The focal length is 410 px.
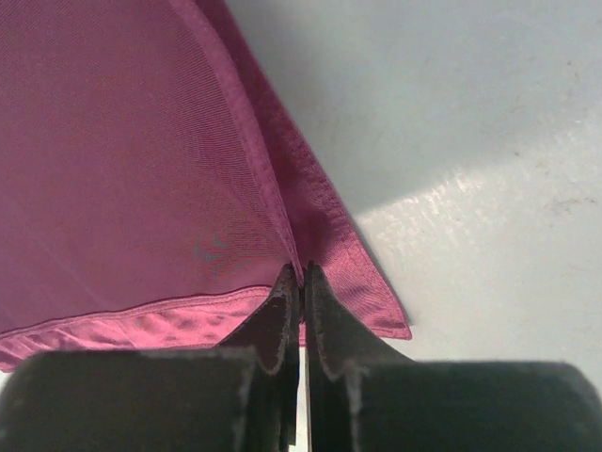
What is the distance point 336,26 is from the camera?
106 millimetres

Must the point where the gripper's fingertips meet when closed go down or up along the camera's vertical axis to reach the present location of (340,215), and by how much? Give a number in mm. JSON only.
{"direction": "up", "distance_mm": 21}

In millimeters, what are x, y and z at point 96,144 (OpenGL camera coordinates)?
(-81, 32, -161)

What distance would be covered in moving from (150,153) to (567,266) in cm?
15.1

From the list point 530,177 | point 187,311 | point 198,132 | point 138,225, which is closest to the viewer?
point 530,177

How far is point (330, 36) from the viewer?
4.26 inches

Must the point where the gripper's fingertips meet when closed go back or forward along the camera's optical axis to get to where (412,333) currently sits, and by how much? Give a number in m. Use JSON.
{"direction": "forward", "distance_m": 0.029}

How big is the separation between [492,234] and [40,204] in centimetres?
20.6

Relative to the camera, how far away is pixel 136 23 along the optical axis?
12.1cm

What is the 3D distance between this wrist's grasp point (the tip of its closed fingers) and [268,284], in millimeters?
31

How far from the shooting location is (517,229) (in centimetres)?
12.7

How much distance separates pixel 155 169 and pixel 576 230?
14.7 cm

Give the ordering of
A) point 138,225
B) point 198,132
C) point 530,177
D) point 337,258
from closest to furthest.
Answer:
1. point 530,177
2. point 198,132
3. point 337,258
4. point 138,225

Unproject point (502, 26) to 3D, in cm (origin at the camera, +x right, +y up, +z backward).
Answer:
(4.8, 4.7, -9.4)

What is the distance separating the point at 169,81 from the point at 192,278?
9.9cm

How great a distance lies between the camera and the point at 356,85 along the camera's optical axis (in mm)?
115

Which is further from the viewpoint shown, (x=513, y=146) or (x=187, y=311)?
(x=187, y=311)

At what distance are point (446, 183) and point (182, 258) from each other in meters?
0.12

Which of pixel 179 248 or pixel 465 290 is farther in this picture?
pixel 179 248

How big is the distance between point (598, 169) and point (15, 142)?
8.54 inches

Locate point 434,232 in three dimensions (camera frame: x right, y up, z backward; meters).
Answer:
(0.046, -0.002, -0.139)

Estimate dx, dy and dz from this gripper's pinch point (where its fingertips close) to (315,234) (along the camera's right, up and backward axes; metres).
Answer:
(0.005, 0.014, -0.004)

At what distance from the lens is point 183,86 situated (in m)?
0.13

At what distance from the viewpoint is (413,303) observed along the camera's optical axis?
0.542 ft

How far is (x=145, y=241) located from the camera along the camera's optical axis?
0.19 metres

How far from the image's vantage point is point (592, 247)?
12.3 centimetres

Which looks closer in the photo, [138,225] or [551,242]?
[551,242]
